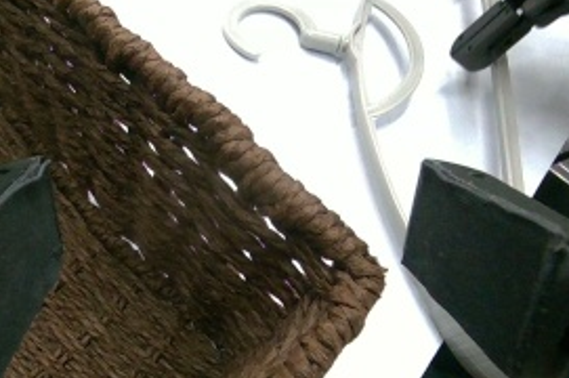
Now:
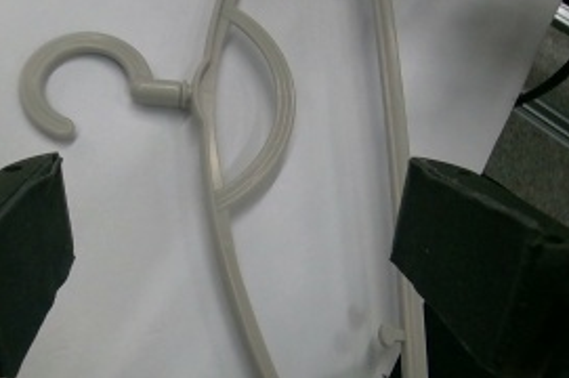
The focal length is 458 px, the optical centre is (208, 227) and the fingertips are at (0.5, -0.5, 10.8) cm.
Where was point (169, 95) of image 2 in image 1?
[330, 42]
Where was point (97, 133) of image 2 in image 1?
[276, 59]
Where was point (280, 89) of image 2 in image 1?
[413, 53]
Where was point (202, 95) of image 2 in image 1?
[354, 46]
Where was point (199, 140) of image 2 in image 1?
[350, 76]
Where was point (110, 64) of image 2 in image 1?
[284, 19]
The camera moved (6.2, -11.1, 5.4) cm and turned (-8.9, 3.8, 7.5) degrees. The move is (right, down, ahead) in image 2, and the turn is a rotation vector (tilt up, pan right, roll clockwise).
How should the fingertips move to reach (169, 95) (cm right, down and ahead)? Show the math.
Match in image 1: (330, 42)
Lens distortion: small
With the camera's turn undone = (330, 42) rotated by (8.9, -3.8, -7.5) degrees = (275, -57)
Shift in y = -57 - 95 = -152 px
Pixels from centre = -57 - 227 = -284 px
Depth = (focal length * move down - pixels from centre * move ahead) / shift = (458 * (-11.1) - (-284) * 5.4) / (-152) = (-5083.8 - (-1533.6)) / (-152) = -3550.2 / (-152) = 23.4 cm
Right of the camera = (x - centre x) * depth / focal length = (169 - 208) * 23.4 / 458 = -2.0 cm
Down from the camera = (y - centre y) * depth / focal length = (95 - 227) * 23.4 / 458 = -6.7 cm
Offset = (right, down, depth) - fingertips = (-2.0, -6.7, 23.4) - (0.5, -0.5, 10.8) = (-2.5, -6.2, 12.6) cm
Between the fingers? no
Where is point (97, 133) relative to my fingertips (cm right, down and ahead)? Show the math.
Match in image 1: (276, 59)
Lens distortion: small
With the camera's turn undone = (276, 59) rotated by (8.9, -3.8, -7.5) degrees = (220, -32)
Shift in y = -32 - 133 = -165 px
Pixels from centre = -32 - 227 = -259 px
Depth = (focal length * move down - pixels from centre * move ahead) / shift = (458 * (-11.1) - (-259) * 5.4) / (-165) = (-5083.8 - (-1398.6)) / (-165) = -3685.2 / (-165) = 22.3 cm
Right of the camera = (x - centre x) * depth / focal length = (97 - 208) * 22.3 / 458 = -5.4 cm
Down from the camera = (y - centre y) * depth / focal length = (133 - 227) * 22.3 / 458 = -4.6 cm
Offset = (right, down, depth) - fingertips = (-5.4, -4.6, 22.3) - (0.5, -0.5, 10.8) = (-5.9, -4.1, 11.5) cm
Between the fingers? no
